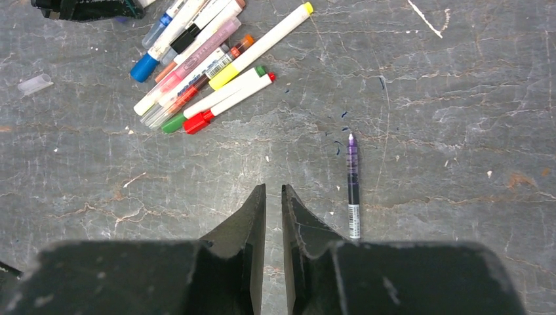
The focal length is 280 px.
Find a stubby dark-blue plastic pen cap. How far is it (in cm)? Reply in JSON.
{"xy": [145, 65], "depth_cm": 30.0}
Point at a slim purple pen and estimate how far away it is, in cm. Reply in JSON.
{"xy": [352, 159], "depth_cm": 25.0}
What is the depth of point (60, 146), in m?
0.341
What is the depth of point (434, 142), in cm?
24.2
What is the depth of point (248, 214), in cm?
10.1
